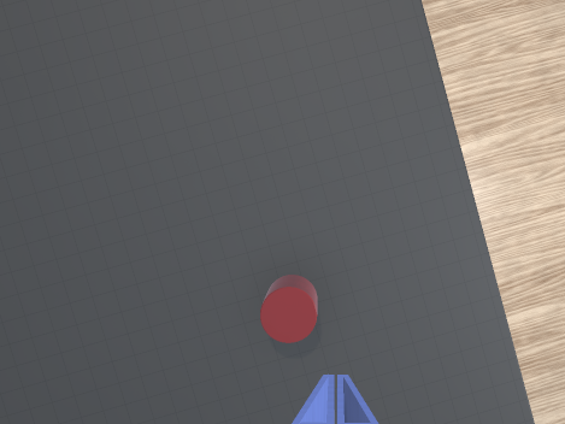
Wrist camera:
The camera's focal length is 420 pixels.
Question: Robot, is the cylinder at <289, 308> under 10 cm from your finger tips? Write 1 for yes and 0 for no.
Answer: 0

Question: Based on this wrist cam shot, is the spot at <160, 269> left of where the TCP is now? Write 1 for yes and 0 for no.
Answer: 1

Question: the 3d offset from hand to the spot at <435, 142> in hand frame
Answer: It's 7.9 cm right, 8.4 cm up and 22.1 cm forward.

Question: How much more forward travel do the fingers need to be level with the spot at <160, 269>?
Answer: Approximately 21.0 cm.

